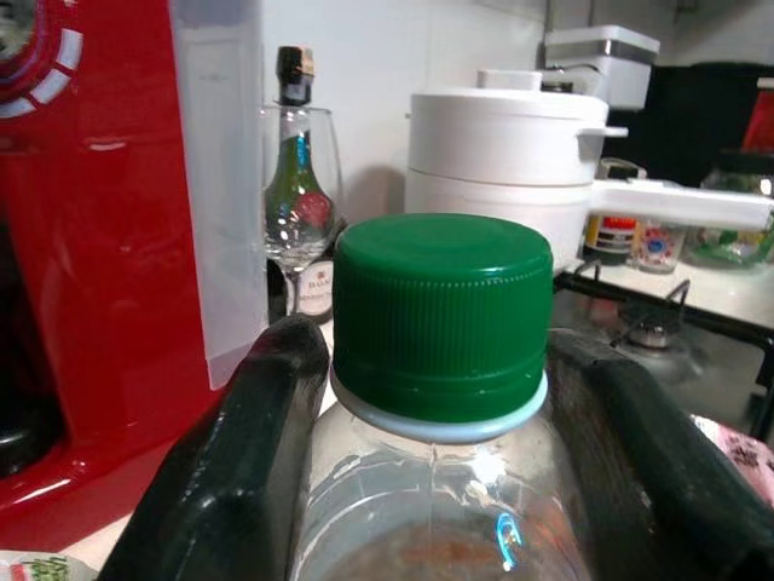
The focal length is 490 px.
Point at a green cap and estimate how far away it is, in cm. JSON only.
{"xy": [440, 314], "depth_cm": 6.0}
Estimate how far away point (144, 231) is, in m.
0.201
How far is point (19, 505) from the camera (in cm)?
20.3
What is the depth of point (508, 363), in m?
0.064
